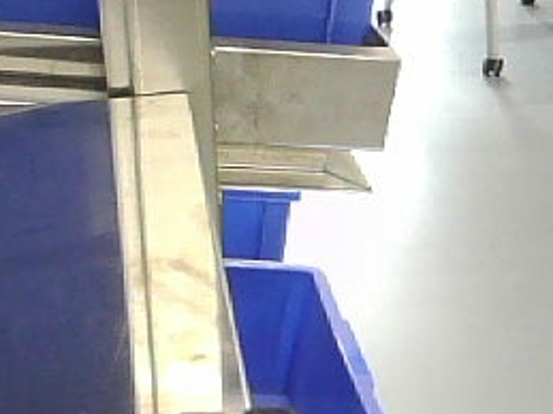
Estimate, in the real 3D scene, the distance from the surface at (216, 220) to the surface at (481, 402). (Unit: feet) A rough figure will do.

4 feet

camera to the small blue bin located at (302, 368) distance pls
(Unit: feet) A rough figure will do.

4 feet

Please compute the straight-line distance between the surface at (472, 374) and the small blue bin located at (302, 368). (Unit: feet) A rough figure will do.

2 feet

